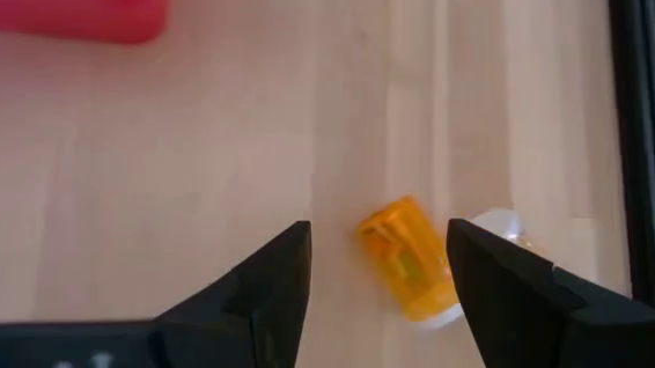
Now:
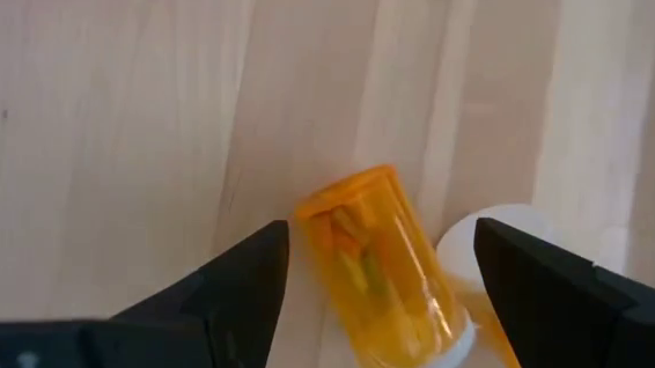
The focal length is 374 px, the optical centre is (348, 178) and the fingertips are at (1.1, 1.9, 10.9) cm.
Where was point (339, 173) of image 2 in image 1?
[379, 204]
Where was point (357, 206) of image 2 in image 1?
[392, 223]
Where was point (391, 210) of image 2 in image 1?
[414, 222]
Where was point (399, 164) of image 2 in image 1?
[416, 193]
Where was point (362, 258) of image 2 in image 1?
[400, 256]
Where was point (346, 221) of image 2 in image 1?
[387, 234]
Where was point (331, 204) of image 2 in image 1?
[375, 223]
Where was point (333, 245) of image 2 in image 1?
[382, 250]
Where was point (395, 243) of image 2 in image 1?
[420, 244]
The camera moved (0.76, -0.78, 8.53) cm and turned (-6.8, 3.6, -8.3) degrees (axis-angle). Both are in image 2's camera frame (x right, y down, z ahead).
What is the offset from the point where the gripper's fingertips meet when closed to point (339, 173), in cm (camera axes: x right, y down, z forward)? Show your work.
Same point in image 1: (379, 204)
Lens distortion: small
Corrected for the turn = (379, 204) rotated by (6.8, -3.6, 8.3) degrees = (355, 162)
Disparity in x = 355 - 339 = 16 px
Pixels from centre = 355 - 348 = 7 px
Depth = (focal length * move right - pixels from centre * move ahead) / disparity = (374 * 0.76 - 7 * 8.53) / 16 = (284.24 - 59.71) / 16 = 224.53 / 16 = 14.0 cm
Right of the camera = (x - centre x) * depth / focal length = (339 - 348) * 14.0 / 374 = -0.3 cm
Down from the camera = (y - centre y) * depth / focal length = (173 - 178) * 14.0 / 374 = -0.2 cm
Offset = (right, down, depth) - fingertips = (-0.3, -0.2, 14.0) - (1.1, 1.9, 10.9) = (-1.4, -2.1, 3.1) cm
Would closing now pinch that exact spot? no
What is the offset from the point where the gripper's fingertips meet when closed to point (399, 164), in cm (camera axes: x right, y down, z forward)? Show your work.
Same point in image 1: (416, 193)
Lens distortion: small
Corrected for the turn = (416, 193) rotated by (6.8, -3.6, 8.3) degrees = (392, 157)
Disparity in x = 392 - 399 = -7 px, too small to triangulate
Depth: about 15.2 cm
Right of the camera = (x - centre x) * depth / focal length = (399 - 348) * 15.2 / 374 = 2.1 cm
Down from the camera = (y - centre y) * depth / focal length = (164 - 178) * 15.2 / 374 = -0.6 cm
Offset = (right, down, depth) - fingertips = (2.1, -0.6, 15.2) - (1.1, 1.9, 10.9) = (1.0, -2.5, 4.3) cm
Would closing now pinch that exact spot? no
